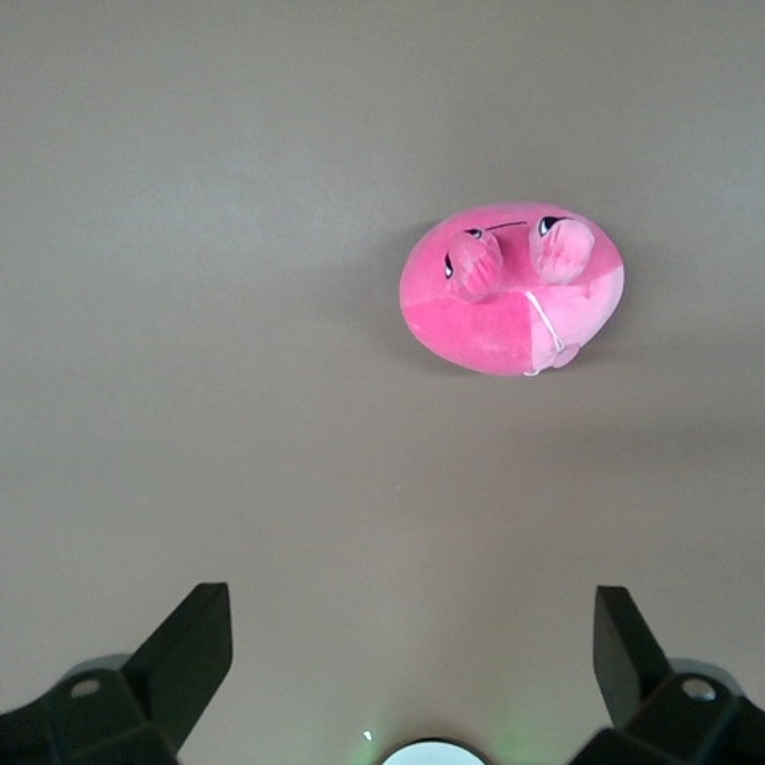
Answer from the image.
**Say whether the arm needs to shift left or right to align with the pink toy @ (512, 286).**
right

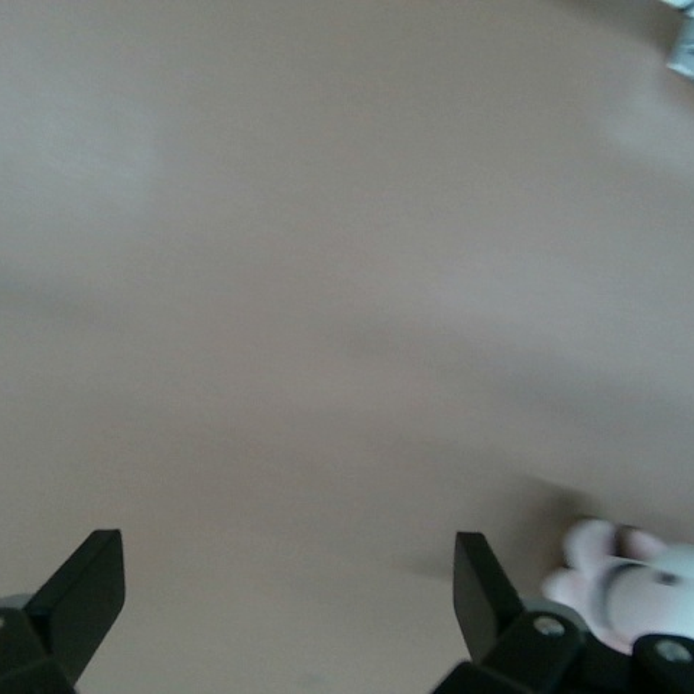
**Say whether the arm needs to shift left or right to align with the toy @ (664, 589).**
right

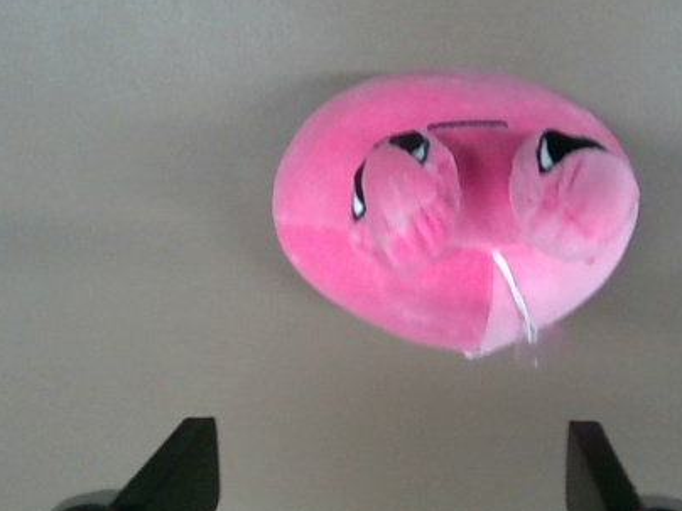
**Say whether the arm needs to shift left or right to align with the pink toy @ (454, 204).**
right

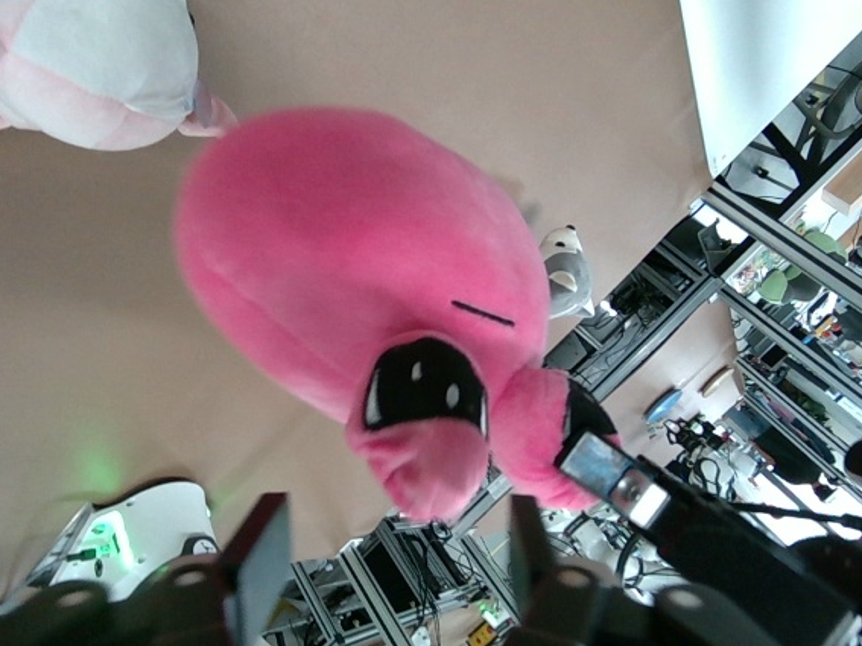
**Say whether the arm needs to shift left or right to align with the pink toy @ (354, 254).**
left

